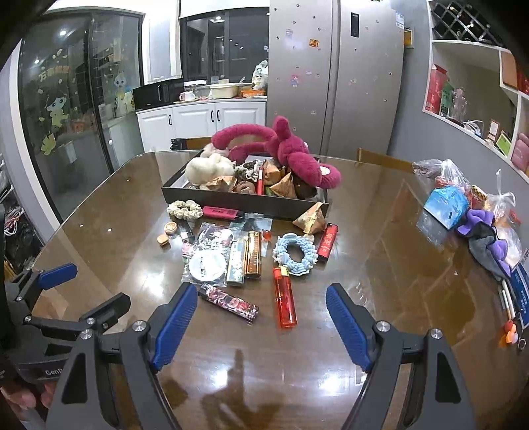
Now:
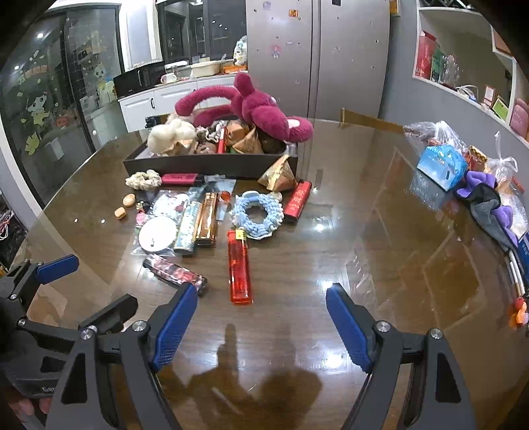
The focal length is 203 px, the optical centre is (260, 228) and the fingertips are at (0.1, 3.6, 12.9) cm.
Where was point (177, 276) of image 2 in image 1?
[233, 304]
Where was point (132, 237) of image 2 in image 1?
[181, 265]
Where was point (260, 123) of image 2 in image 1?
[296, 169]
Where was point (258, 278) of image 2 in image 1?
[298, 308]
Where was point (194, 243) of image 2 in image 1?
[244, 277]
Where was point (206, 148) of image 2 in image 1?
[246, 187]
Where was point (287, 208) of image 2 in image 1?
[320, 249]
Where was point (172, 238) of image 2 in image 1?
[222, 270]
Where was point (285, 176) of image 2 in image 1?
[318, 222]
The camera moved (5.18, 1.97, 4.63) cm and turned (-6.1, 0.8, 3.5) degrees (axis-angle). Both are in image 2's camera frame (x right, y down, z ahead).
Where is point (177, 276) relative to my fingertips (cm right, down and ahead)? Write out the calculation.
Same point in image 1: (233, 304)
Lens distortion: too large to triangulate
Depth by eye ≈ 18.5 cm
Right of the camera ≈ -8.2 cm
Down from the camera ≈ 4.7 cm
Offset = (right, down, depth) − fingertips = (-8.2, 4.7, 18.5) − (0.1, 3.6, 12.9) = (-8.3, 1.1, 5.6) cm
Between the fingers? no
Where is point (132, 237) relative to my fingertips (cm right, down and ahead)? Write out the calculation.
Same point in image 1: (181, 265)
Lens distortion: too large to triangulate
Depth by eye ≈ 23.6 cm
Right of the camera ≈ -17.3 cm
Down from the camera ≈ 1.2 cm
Offset = (right, down, depth) − fingertips = (-17.3, 1.2, 23.6) − (0.1, 3.6, 12.9) = (-17.4, -2.4, 10.7) cm
Between the fingers? no
